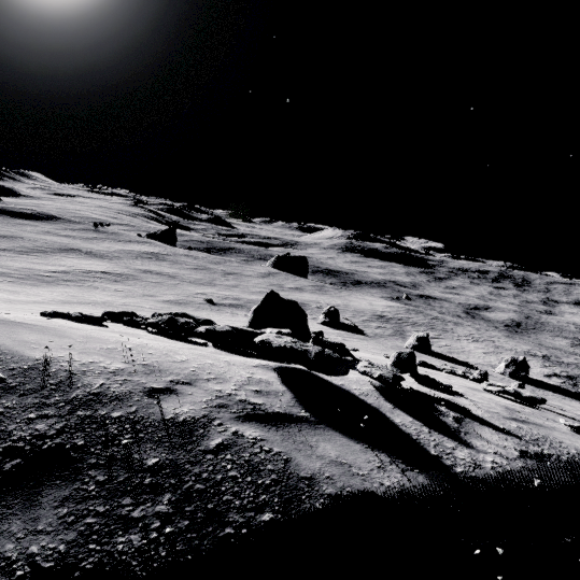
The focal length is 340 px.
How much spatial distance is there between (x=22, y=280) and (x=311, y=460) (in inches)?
1830

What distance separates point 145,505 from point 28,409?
1.63 metres

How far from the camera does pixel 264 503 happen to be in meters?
2.85

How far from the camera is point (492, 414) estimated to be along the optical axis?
6.99 m

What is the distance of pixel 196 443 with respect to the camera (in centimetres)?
328

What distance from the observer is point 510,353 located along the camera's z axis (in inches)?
1775

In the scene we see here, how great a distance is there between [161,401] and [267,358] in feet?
11.4

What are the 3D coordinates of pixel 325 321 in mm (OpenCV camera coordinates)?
(4378, 3884, 43065)

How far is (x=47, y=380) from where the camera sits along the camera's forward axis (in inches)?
146

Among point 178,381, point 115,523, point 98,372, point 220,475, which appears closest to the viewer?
point 115,523

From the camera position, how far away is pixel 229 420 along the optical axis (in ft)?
12.3

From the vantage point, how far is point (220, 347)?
770 cm

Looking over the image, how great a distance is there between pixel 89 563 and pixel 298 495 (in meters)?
1.55

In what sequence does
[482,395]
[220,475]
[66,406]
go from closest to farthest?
1. [220,475]
2. [66,406]
3. [482,395]

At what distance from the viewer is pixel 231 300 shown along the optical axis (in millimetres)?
49857

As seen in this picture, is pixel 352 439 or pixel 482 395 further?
pixel 482 395

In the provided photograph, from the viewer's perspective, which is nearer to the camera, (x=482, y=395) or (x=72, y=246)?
(x=482, y=395)

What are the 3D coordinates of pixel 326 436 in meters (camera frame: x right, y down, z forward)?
(0.41, 1.67, 3.97)

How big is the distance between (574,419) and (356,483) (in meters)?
12.3

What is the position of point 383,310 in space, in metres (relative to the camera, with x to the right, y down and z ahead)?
(16.50, 3.61, 61.28)

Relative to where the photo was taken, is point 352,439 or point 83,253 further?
point 83,253

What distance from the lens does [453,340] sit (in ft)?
153

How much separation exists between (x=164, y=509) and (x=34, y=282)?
45460 mm
